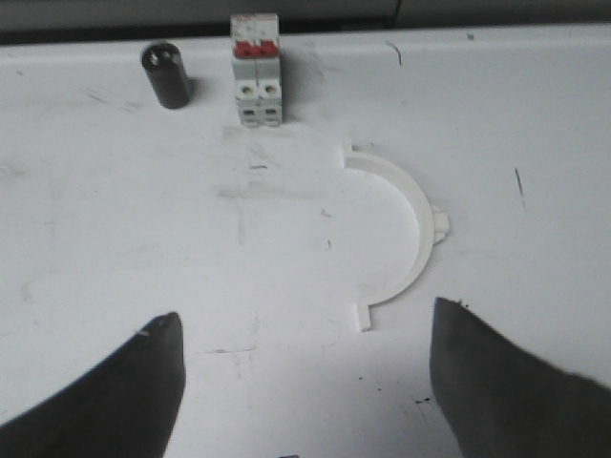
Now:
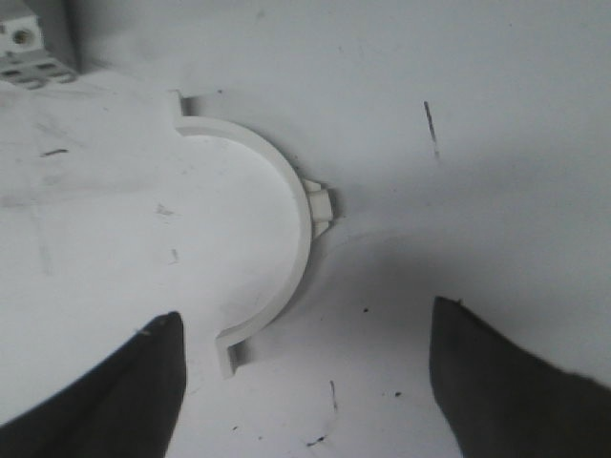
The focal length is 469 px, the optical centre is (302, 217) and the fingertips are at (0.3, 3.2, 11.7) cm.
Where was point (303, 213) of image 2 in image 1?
[425, 227]
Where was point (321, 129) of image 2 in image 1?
[441, 175]
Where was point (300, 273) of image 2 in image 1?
[420, 268]
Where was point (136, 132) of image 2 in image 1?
[313, 161]
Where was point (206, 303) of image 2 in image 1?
[347, 281]
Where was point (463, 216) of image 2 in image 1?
[543, 249]
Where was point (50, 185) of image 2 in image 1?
[252, 187]
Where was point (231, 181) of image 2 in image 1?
[374, 201]
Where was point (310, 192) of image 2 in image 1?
[435, 212]
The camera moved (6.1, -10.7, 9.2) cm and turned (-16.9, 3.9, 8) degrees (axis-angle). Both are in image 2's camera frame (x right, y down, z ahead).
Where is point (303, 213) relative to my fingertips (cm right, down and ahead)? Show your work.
Same point in image 1: (425, 227)
Lens distortion: small
Without the rotation = (425, 227) rotated by (16.9, -3.9, -8) degrees = (386, 71)
Parallax in y = 71 - 213 = -142 px
Pixels from centre = 71 - 217 = -146 px
Depth = (focal length * move down - pixels from centre * move ahead) / parallax = (469 * (-10.7) - (-146) * 9.2) / (-142) = (-5018.3 - (-1343.2)) / (-142) = -3675.1 / (-142) = 25.9 cm
Right of the camera = (x - centre x) * depth / focal length = (303 - 302) * 25.9 / 469 = 0.1 cm
Down from the camera = (y - centre y) * depth / focal length = (213 - 217) * 25.9 / 469 = -0.2 cm
From the fingertips = (right, down, depth) - fingertips = (0.1, -0.2, 25.9) - (0.3, 3.2, 11.7) = (-0.2, -3.4, 14.2) cm
If I closed now, would that point be between the fingertips? no
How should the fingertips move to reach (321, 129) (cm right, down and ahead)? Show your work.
Same point in image 1: (441, 175)
Lens distortion: small
Without the rotation = (441, 175) rotated by (16.9, -3.9, -8) degrees = (399, 11)
Parallax in y = 11 - 129 = -118 px
Pixels from centre = 11 - 217 = -206 px
Depth = (focal length * move down - pixels from centre * move ahead) / parallax = (469 * (-10.7) - (-206) * 9.2) / (-118) = (-5018.3 - (-1895.2)) / (-118) = -3123.1 / (-118) = 26.5 cm
Right of the camera = (x - centre x) * depth / focal length = (321 - 302) * 26.5 / 469 = 1.1 cm
Down from the camera = (y - centre y) * depth / focal length = (129 - 217) * 26.5 / 469 = -5.0 cm
From the fingertips = (right, down, depth) - fingertips = (1.1, -5.0, 26.5) - (0.3, 3.2, 11.7) = (0.8, -8.2, 14.8) cm
If I closed now, would that point be between the fingertips? no
